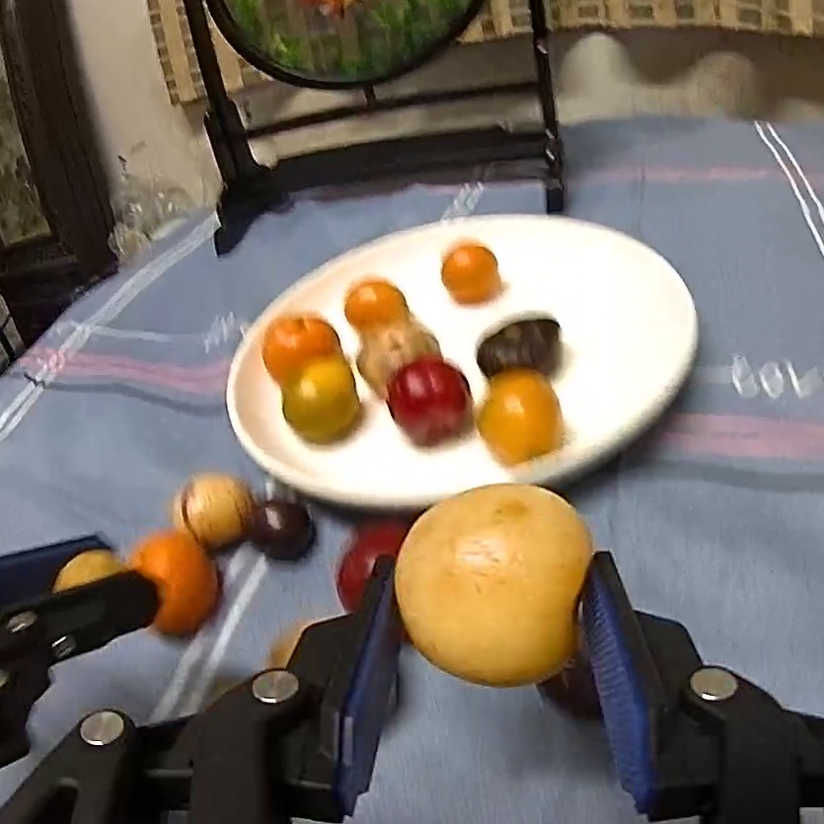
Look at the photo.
**Question:** Putting the orange at pixel (294, 340) and the dark wrinkled fruit at pixel (524, 345) in a lunchbox without changing their sideways order in the image, on which side does the dark wrinkled fruit at pixel (524, 345) end up: left or right?
**Answer:** Right

**Question:** Advising a photographer using on-camera flash on two matching objects: which risks being overexposed, the dark wrinkled fruit at pixel (524, 345) or the round fruit at pixel (491, 567)?
**Answer:** The round fruit

**Question:** If you're looking at the round fruit at pixel (491, 567) in the image and want to look at the orange at pixel (294, 340) next, which way do you shift your gaze, left or right?
**Answer:** Left

**Question:** With only the camera's flash lighting them and equally reflective surfaces, which should I tell someone will look dimmer, the round fruit at pixel (491, 567) or the orange at pixel (294, 340)?
**Answer:** The orange

